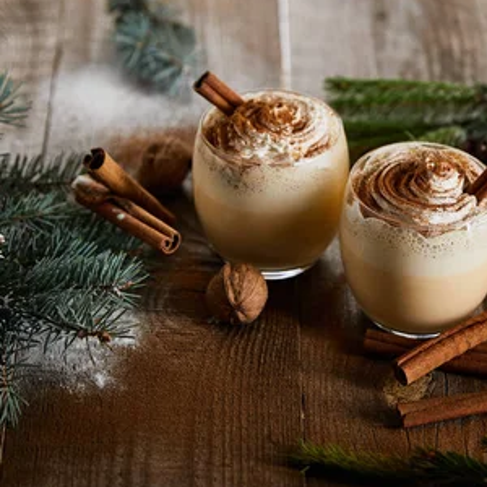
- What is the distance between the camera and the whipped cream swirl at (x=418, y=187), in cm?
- Around 99.0 cm
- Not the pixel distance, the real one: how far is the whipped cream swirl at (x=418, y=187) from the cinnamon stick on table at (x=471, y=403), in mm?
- Around 116 mm
